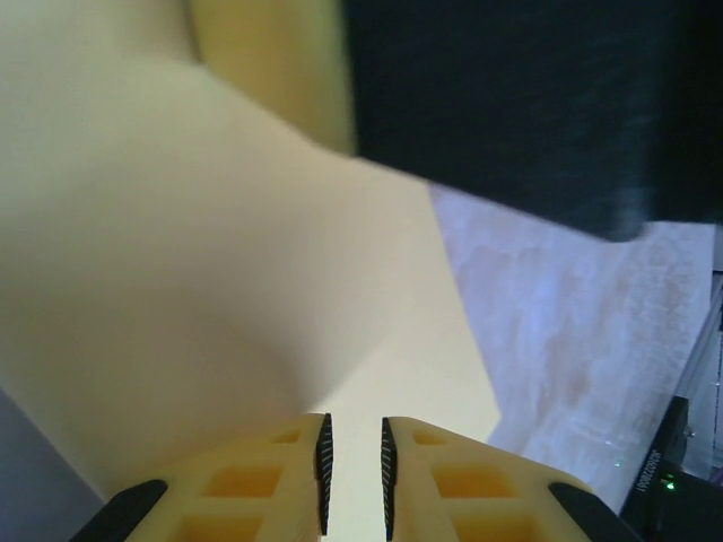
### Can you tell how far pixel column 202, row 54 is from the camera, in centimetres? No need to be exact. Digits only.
7

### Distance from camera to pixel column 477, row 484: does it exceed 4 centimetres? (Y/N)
Y

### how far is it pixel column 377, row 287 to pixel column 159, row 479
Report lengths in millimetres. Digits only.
65

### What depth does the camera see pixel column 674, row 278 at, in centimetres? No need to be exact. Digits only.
34

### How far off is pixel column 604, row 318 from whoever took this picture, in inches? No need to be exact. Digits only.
9

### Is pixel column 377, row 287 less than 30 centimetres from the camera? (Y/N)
Y

